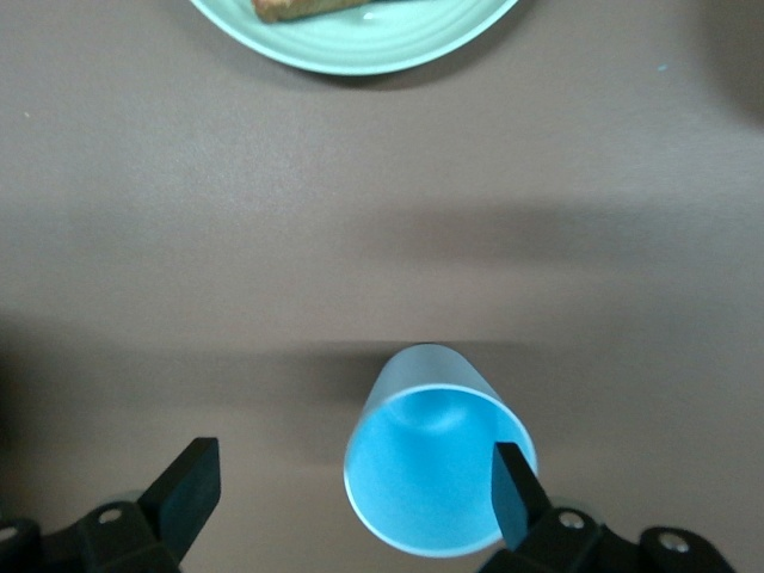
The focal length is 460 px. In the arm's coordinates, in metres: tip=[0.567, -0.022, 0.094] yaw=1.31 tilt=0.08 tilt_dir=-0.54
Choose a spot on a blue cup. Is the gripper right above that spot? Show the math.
Blue cup: at (433, 420)
Where the gripper would land: (362, 433)
Offset right in the image ≈ 0.036 m
Offset up in the image ≈ -0.031 m (measured in the arm's xy plane; from this camera angle, the point appears above the landing spot)
Image right, in the arm's axes = (cos(yaw), sin(yaw)) = (cos(1.31), sin(1.31)) = (0.258, 0.966)
Image up, in the arm's axes = (-sin(yaw), cos(yaw)) = (-0.966, 0.258)
Move = offset right × image right + offset up × image up = 0.036 × (0.258, 0.966) + (-0.031) × (-0.966, 0.258) = (0.039, 0.027) m
Goal = tip + move = (0.567, -0.022) + (0.039, 0.027) = (0.606, 0.005) m
Distance to move = √(0.039² + 0.027²) = 0.047 m
Lined up (within 0.02 m)? 0.047 ≥ 0.02, so no
